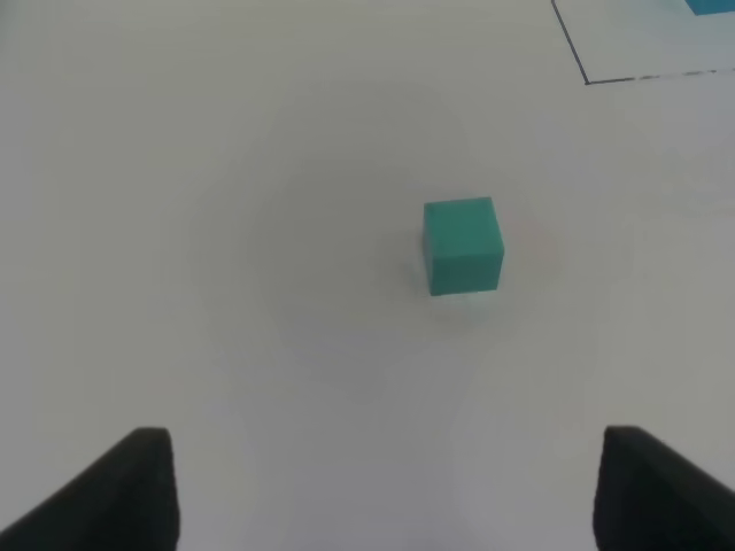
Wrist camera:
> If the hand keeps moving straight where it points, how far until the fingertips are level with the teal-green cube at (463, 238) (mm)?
260 mm
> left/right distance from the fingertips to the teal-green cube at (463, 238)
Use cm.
right 5 cm
